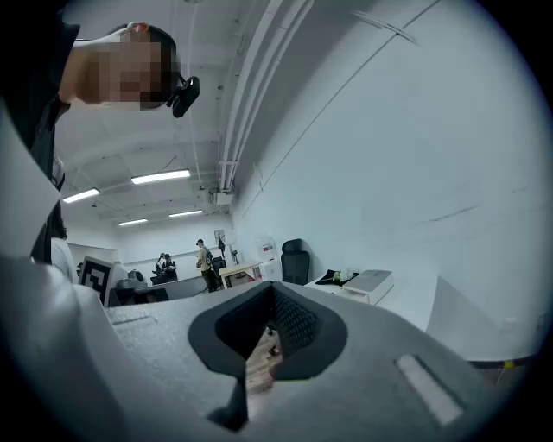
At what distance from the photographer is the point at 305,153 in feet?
3.88

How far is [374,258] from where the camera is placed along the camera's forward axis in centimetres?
76.3

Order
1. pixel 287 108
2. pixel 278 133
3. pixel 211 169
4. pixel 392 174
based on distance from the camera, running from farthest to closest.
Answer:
pixel 211 169
pixel 278 133
pixel 287 108
pixel 392 174

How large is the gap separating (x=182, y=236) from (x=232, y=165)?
392.8cm

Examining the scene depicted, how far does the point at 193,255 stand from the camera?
4566 mm

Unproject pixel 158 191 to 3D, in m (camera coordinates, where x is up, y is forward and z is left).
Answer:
(0.817, 3.101, 3.413)

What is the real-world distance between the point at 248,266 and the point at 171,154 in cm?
302.6

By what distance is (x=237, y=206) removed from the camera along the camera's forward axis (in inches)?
160.20

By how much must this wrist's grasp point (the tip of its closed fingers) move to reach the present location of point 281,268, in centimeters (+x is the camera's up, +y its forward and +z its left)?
(-77.1, 195.0, -13.3)

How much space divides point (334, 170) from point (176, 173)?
2479 millimetres

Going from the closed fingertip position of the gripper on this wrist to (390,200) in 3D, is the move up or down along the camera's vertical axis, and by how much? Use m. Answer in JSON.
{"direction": "up", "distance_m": 0.162}

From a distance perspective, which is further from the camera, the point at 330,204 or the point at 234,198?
the point at 234,198

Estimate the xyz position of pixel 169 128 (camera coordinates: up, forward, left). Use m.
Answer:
(1.674, 1.735, 1.914)

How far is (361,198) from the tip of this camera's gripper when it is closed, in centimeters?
94.9

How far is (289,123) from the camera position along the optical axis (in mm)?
1265

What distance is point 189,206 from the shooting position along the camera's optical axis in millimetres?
4355

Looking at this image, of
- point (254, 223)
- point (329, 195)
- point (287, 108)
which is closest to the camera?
point (329, 195)

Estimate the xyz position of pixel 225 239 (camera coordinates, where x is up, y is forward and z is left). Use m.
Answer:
(-0.861, 5.165, 1.956)

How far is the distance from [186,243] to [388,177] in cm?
573.4

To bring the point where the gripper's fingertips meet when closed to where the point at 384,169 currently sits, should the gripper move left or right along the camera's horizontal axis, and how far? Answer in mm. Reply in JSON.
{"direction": "right", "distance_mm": 679}

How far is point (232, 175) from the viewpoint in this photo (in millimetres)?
2593

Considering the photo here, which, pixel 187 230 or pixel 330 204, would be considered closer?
pixel 330 204

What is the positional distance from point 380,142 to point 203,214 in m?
5.59

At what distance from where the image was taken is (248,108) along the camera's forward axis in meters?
1.21

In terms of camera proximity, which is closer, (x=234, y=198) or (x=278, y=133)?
(x=278, y=133)

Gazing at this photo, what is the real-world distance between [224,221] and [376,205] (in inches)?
209.58

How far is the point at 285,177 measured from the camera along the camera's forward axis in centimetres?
155.8
